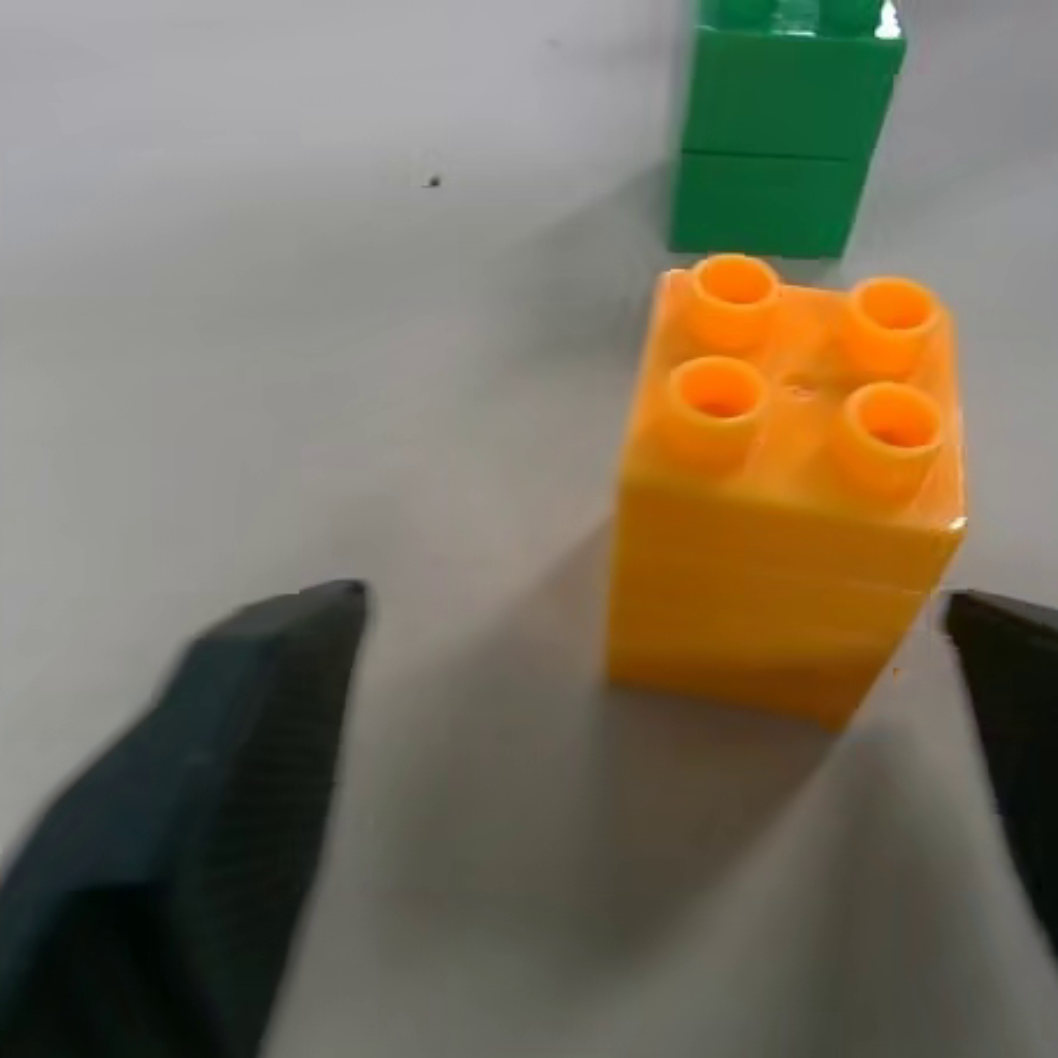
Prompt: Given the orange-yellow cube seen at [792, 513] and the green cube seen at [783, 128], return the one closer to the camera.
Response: the orange-yellow cube

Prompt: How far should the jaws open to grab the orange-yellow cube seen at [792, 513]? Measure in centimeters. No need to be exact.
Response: around 3 cm

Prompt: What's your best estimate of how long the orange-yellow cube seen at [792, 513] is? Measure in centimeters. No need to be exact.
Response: around 5 cm

